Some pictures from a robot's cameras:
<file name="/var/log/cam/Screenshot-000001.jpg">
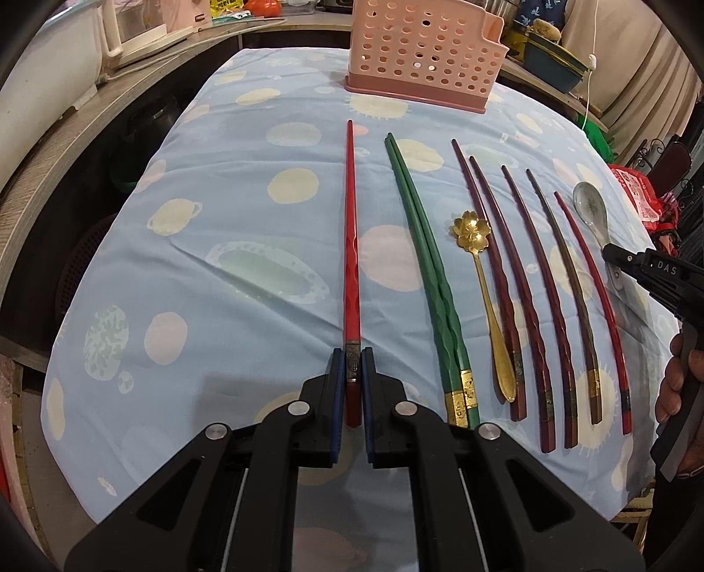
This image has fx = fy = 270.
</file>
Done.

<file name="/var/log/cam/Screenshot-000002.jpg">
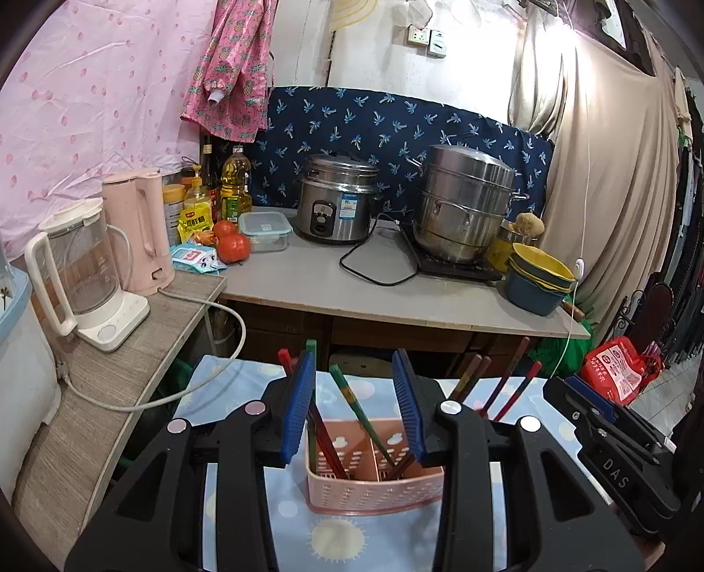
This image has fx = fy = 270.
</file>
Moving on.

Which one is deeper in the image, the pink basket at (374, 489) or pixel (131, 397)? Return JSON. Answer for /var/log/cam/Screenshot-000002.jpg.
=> {"estimate": "pixel (131, 397)"}
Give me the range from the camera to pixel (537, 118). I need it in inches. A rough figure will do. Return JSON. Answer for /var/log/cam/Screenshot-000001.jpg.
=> {"estimate_in": 12}
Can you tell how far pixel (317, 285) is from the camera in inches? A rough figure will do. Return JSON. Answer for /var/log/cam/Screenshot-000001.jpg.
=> {"estimate_in": 6}
